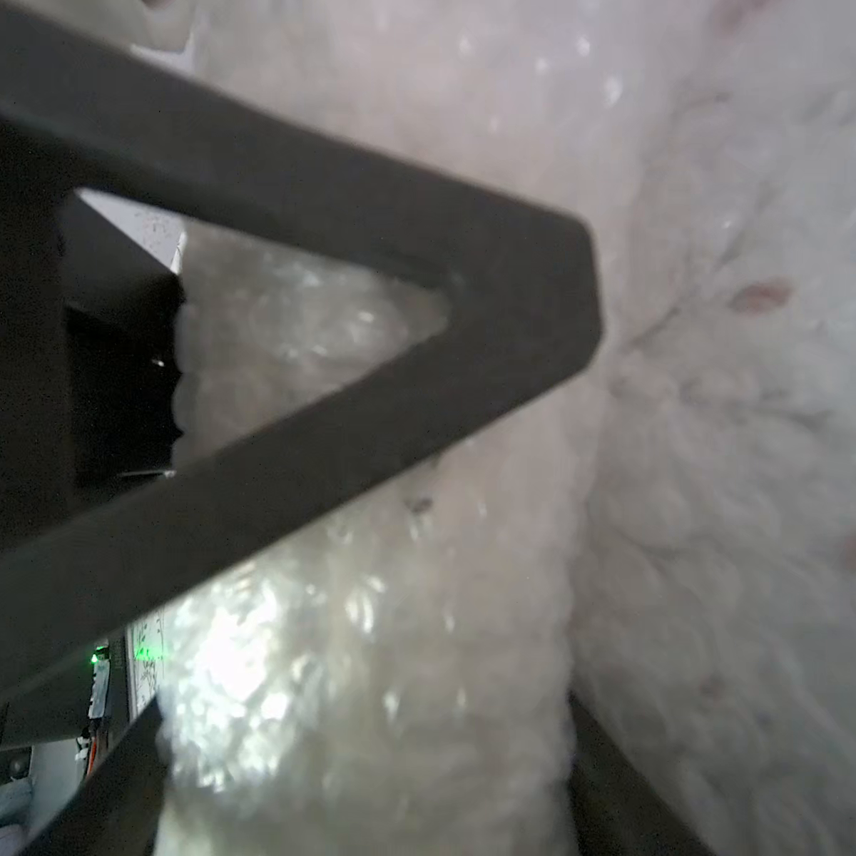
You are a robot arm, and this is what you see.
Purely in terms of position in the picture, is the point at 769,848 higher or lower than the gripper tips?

The point at 769,848 is lower in the picture.

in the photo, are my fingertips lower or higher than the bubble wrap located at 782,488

In the photo, the fingertips appear lower than the bubble wrap located at 782,488.

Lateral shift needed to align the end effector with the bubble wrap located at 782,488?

6 centimetres to the right or so.

